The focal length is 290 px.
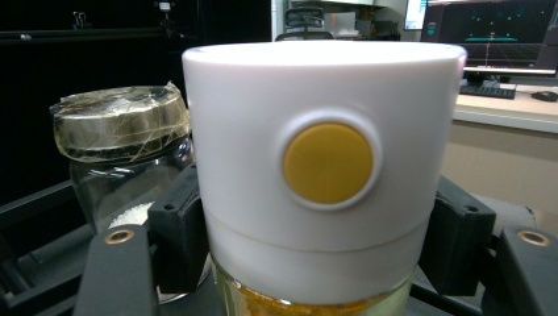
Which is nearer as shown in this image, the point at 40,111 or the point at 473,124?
the point at 40,111

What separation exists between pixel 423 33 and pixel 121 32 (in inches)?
60.16

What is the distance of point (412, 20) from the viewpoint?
15.589ft

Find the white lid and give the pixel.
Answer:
(323,171)

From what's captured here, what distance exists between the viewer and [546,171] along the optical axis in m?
1.18

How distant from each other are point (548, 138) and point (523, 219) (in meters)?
0.37

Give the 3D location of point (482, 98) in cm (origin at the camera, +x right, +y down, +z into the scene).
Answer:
(98.0, -28.7, 136.6)

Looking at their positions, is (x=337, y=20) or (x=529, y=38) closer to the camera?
(x=529, y=38)

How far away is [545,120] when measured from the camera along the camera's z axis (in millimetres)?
1110

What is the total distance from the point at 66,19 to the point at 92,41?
3.89 inches

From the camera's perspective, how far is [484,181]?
1323 mm

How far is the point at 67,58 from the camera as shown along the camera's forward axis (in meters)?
0.95

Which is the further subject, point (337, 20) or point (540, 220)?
point (337, 20)

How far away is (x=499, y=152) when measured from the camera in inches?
49.07

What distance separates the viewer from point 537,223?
4.176 ft

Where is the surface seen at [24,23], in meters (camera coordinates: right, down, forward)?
(-0.796, -0.422, 0.893)

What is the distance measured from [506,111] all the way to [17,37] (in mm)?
1777

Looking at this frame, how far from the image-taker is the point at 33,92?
2.921 feet
